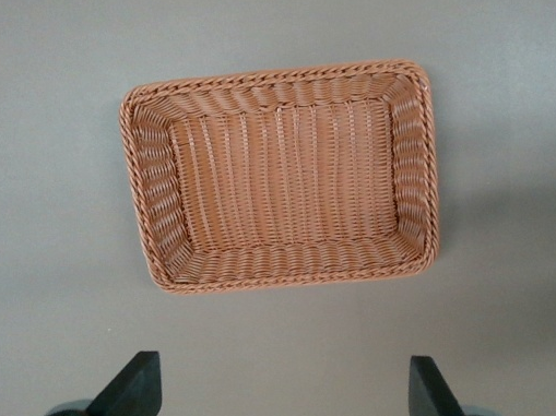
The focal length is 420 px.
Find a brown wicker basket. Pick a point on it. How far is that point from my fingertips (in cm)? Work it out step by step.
Where the fingertips would meet: at (286, 378), depth ≈ 16.4 cm
Brown wicker basket: at (273, 176), depth ≈ 53.6 cm
Ahead = object depth - fingertip depth = 53.6 - 16.4 = 37.2 cm
Right of the fingertips ≈ -3.9 cm
Down from the fingertips ≈ -11.6 cm
Straight-line distance = sqrt(ahead^2 + right^2 + down^2) = sqrt(37.2^2 + (-3.9)^2 + (-11.6)^2) = 39.2 cm
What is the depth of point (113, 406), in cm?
11.6
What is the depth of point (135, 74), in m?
0.517
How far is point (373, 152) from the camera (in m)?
0.527
